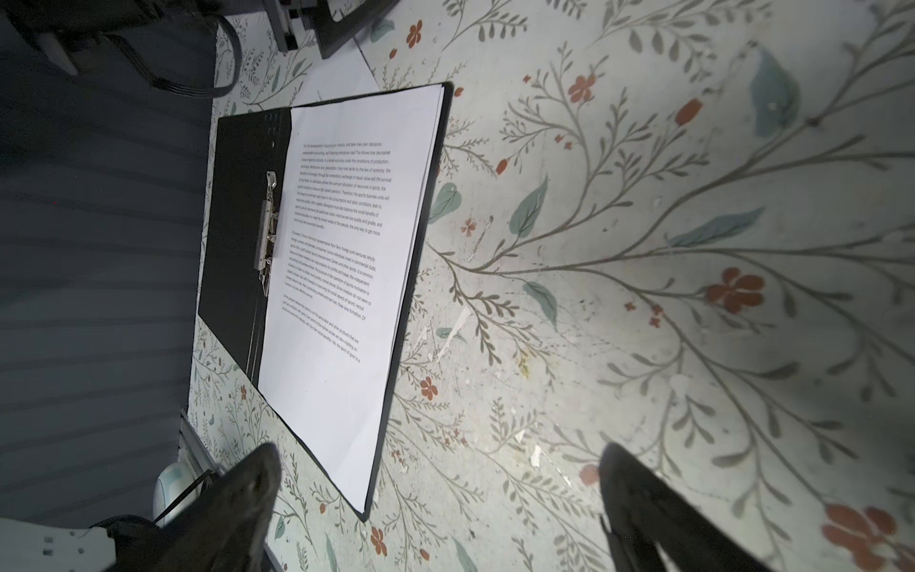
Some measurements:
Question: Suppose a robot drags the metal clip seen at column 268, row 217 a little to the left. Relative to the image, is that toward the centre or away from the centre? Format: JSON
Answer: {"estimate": "away from the centre"}

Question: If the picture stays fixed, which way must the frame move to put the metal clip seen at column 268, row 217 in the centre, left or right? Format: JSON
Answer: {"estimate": "left"}

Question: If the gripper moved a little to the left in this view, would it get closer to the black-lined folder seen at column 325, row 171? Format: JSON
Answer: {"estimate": "yes"}

